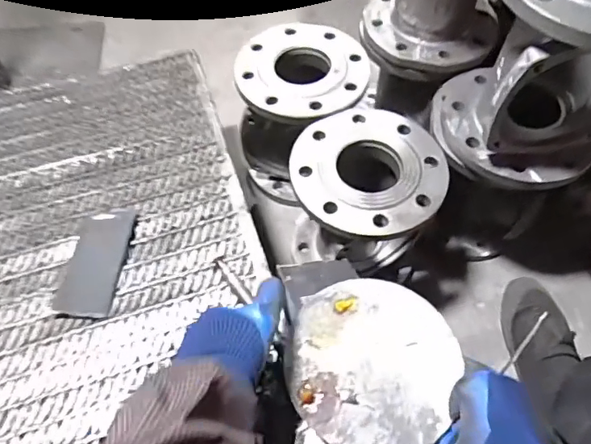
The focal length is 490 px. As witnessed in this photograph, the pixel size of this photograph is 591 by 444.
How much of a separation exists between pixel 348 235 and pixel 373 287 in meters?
0.086

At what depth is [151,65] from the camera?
73.2cm

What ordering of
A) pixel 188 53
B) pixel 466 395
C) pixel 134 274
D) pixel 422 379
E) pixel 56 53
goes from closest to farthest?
pixel 466 395 → pixel 422 379 → pixel 134 274 → pixel 188 53 → pixel 56 53

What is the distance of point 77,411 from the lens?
1.586ft

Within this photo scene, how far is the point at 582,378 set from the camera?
526 mm

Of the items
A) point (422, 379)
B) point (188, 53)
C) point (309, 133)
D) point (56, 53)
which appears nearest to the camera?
point (422, 379)

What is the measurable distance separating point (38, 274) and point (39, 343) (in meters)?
0.084

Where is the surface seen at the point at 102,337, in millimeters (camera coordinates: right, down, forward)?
(-206, 123, 523)

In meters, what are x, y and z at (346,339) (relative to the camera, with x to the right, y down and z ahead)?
(0.050, 0.115, 0.480)

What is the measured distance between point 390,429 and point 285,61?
507 millimetres

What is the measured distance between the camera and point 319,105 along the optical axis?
665 millimetres

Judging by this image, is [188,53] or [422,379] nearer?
[422,379]

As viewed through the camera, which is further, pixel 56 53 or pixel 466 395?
pixel 56 53

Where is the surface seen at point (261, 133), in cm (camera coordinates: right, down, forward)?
(-5.4, -14.1, 78.4)

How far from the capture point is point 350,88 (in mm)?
683

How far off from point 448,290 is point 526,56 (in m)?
0.416

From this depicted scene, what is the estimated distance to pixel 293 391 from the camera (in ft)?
1.483

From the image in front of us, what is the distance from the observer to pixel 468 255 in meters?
0.792

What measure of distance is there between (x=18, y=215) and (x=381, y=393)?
0.477 meters

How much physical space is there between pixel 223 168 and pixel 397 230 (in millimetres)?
237

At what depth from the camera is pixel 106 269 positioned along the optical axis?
1.837 ft

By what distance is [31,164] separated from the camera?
2.105 ft
